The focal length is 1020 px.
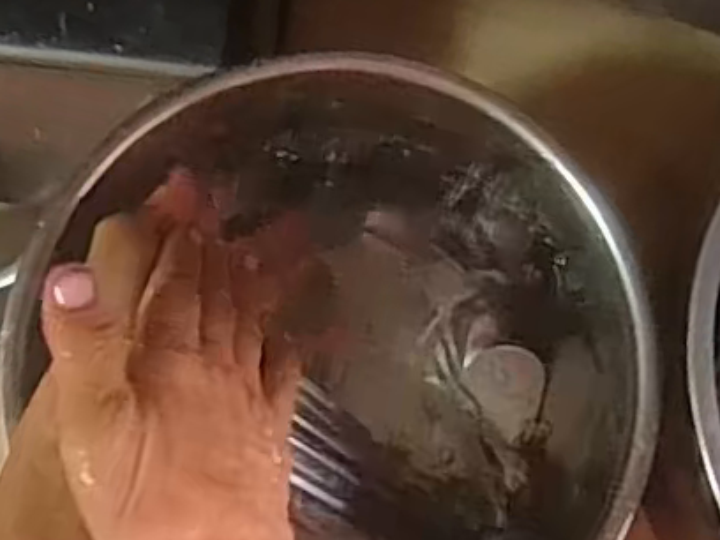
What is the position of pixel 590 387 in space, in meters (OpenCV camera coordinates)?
(0.104, 0.052, 0.465)

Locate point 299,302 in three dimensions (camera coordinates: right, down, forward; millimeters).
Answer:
(-29, 14, 485)

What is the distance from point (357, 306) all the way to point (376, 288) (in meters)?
0.01

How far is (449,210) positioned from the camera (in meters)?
0.49

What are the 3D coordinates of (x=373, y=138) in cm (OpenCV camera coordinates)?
(0.6, -6.4, 48.9)

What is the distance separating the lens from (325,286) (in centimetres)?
48.9

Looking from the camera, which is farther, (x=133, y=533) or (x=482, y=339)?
(x=482, y=339)

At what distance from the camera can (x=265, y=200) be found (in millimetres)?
478

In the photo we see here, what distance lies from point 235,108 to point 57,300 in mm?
160

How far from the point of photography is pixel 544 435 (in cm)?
48.1

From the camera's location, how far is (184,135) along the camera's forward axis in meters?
0.46

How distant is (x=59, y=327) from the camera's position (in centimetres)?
33.6

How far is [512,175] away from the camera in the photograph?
491mm

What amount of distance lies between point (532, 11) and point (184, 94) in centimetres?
26.9

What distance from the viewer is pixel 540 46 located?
0.61 m

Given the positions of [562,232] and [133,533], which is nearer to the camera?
[133,533]

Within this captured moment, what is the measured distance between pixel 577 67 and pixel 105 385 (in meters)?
0.39

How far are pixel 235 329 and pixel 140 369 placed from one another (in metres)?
0.06

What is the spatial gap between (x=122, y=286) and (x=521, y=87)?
32.1cm

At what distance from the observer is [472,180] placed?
1.619 ft
